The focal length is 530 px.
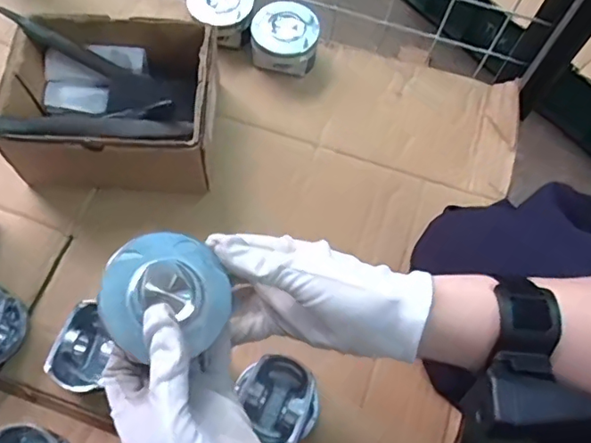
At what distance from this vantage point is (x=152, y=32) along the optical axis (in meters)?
0.539

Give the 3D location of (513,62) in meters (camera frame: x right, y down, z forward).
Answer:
(0.241, -0.175, 0.609)

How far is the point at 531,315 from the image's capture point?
32.3cm

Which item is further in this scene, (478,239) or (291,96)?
(291,96)

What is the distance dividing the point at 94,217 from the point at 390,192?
0.316m

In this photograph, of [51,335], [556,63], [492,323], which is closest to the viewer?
[492,323]

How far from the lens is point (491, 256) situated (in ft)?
1.549

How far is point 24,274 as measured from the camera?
52.4 cm

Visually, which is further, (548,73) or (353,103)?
(548,73)

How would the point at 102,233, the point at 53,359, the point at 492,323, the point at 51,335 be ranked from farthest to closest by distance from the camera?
the point at 102,233
the point at 51,335
the point at 53,359
the point at 492,323

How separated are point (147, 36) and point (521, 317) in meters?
0.437

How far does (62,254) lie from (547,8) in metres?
0.538

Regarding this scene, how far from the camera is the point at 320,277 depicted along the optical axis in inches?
12.42

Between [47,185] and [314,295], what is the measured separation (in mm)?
360

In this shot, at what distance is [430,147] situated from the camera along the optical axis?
1.976 feet

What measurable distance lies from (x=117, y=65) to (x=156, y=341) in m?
0.369

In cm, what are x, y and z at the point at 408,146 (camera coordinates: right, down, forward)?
(12.5, -8.3, 60.2)

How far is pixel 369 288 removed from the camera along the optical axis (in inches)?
12.59

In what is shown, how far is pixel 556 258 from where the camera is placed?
441 mm

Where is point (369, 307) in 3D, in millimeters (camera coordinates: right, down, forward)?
(44, 51, 318)

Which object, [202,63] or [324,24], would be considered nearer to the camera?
[202,63]

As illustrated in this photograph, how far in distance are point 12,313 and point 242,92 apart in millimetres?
330

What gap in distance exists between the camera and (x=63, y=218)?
0.545 meters
